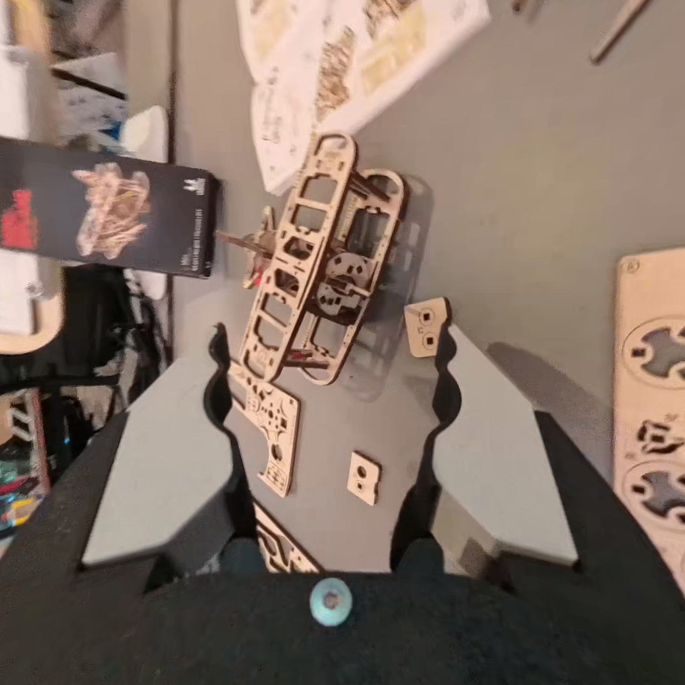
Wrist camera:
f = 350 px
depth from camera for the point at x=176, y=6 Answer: I'd say 0.370 m.
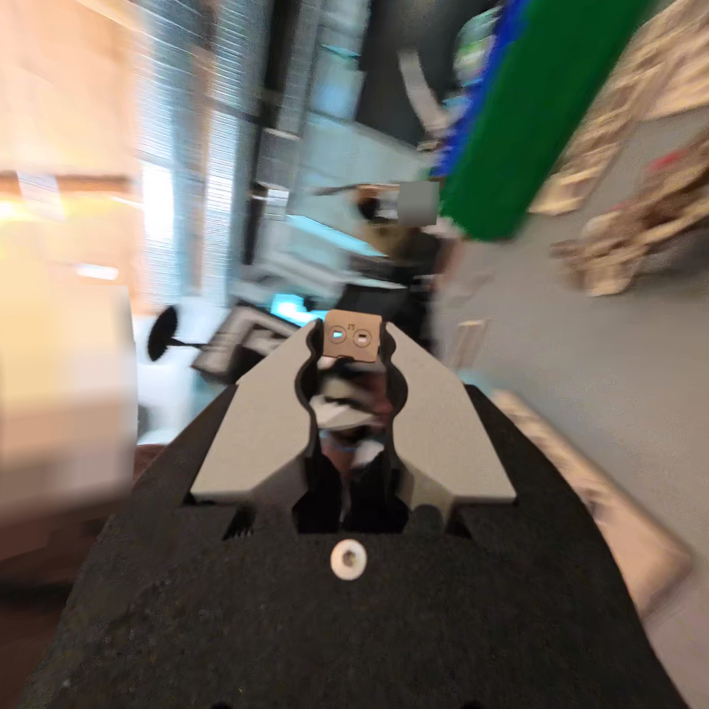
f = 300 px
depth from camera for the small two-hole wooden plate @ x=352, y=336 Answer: I'd say 0.143 m.
